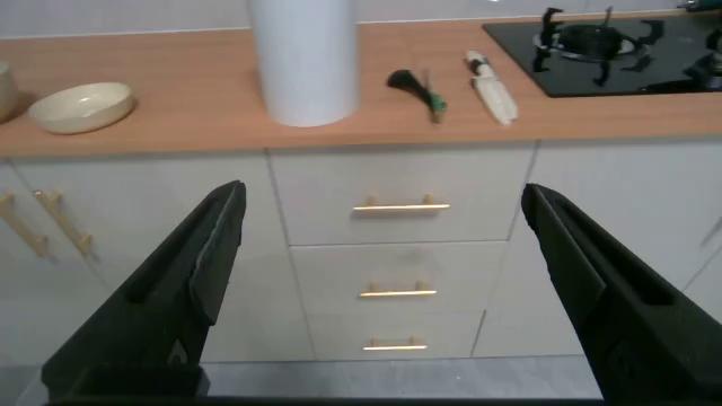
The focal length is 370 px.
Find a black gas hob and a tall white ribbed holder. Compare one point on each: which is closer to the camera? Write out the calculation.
Black gas hob: pixel (609, 45), depth ≈ 65.5 cm
Tall white ribbed holder: pixel (302, 56), depth ≈ 43.9 cm
Depths: 43.9 < 65.5
Closer: tall white ribbed holder
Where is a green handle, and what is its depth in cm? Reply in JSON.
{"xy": [437, 103], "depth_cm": 51.3}
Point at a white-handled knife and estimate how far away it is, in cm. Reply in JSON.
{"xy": [490, 86], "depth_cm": 55.6}
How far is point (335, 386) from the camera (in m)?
0.940
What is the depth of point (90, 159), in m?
0.525
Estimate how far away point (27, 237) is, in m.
0.613
